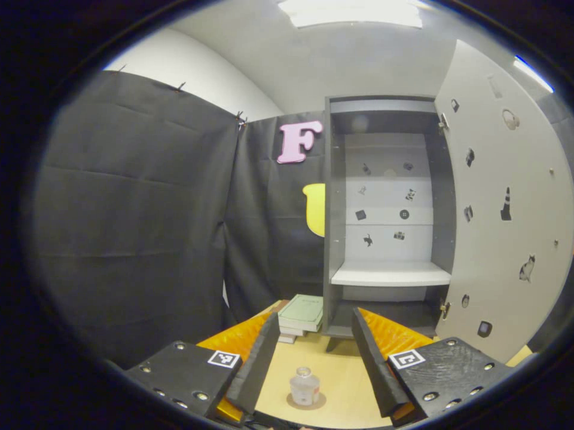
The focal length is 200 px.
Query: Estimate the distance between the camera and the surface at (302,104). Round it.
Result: About 99 inches
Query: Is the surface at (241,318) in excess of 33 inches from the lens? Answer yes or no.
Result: Yes
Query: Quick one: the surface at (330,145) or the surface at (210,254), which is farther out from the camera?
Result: The surface at (210,254)
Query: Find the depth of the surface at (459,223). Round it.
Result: About 14 inches
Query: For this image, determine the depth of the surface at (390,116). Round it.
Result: About 21 inches
